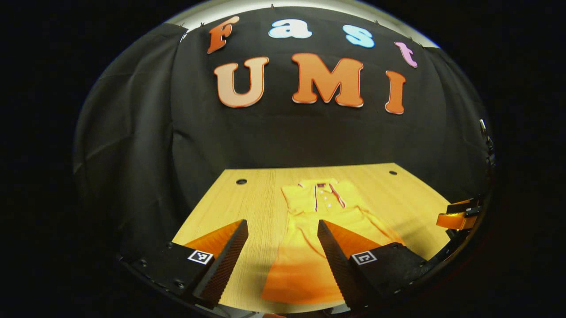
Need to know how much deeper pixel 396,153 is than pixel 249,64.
I'd say 0.190 m.
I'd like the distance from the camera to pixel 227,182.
0.680 m or so.
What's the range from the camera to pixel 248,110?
Somewhere near 0.682 m.
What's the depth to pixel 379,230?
About 0.308 m.
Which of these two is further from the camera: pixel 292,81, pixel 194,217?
Pixel 292,81 is further.
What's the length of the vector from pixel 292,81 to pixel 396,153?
Best guess: 0.860 m.
